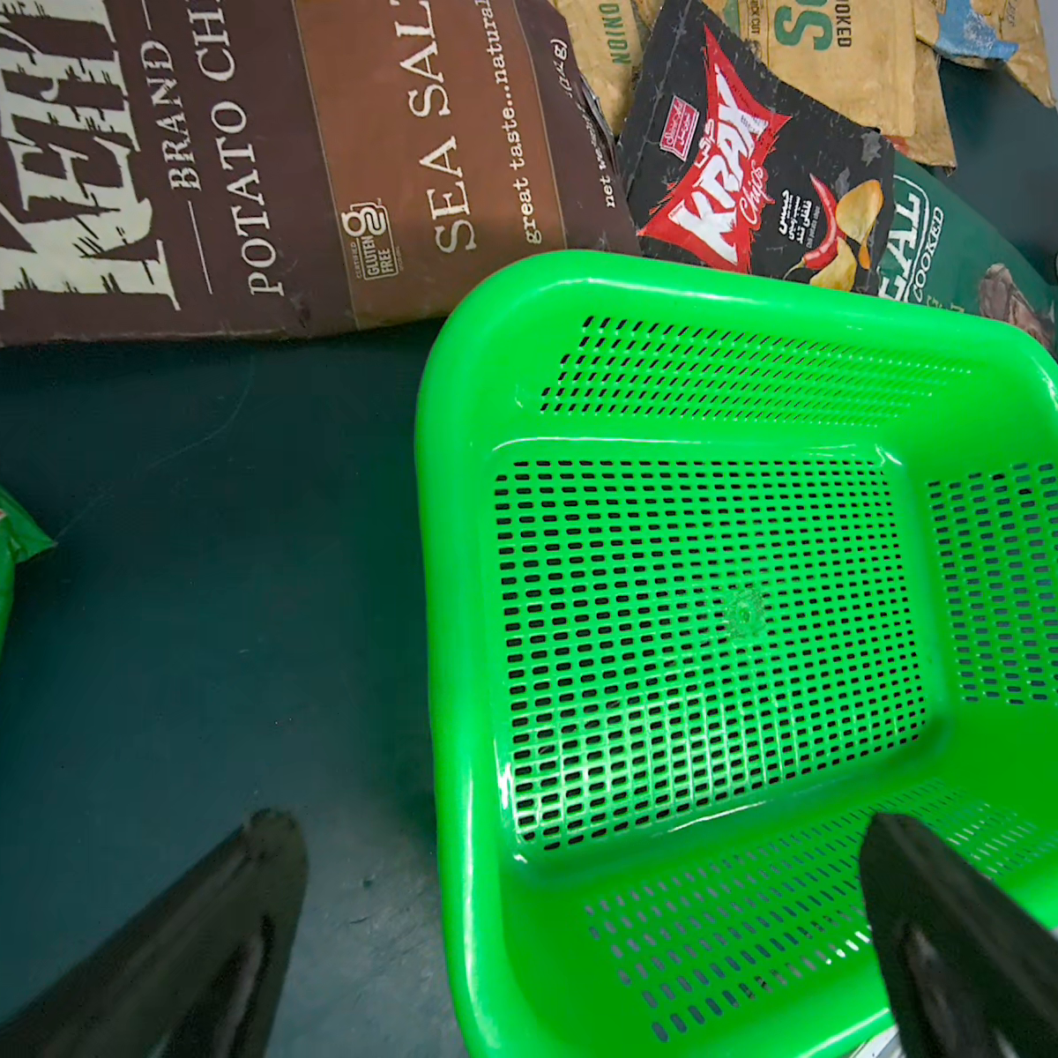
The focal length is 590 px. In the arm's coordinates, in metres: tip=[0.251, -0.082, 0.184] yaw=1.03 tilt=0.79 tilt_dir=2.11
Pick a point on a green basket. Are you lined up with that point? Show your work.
Green basket: pixel (778, 592)
Where the gripper would land if lowered vertically: (462, 764)
Error right in the picture: about 0.200 m
Error up in the picture: about 0.057 m
Picture right, in the arm's axes = (cos(yaw), sin(yaw)) = (cos(1.03), sin(1.03)) = (0.515, 0.857)
Picture up, in the arm's axes = (-sin(yaw), cos(yaw)) = (-0.857, 0.515)
Move = error right * picture right + error up * picture up = 0.200 * (0.515, 0.857) + 0.057 * (-0.857, 0.515) = (0.054, 0.201) m
Target = tip + move = (0.251, -0.082) + (0.054, 0.201) = (0.305, 0.119) m
Distance to move = sqrt(0.054^2 + 0.201^2) = 0.208 m
Lined up (within 0.02 m)? 0.208 >= 0.02, so no
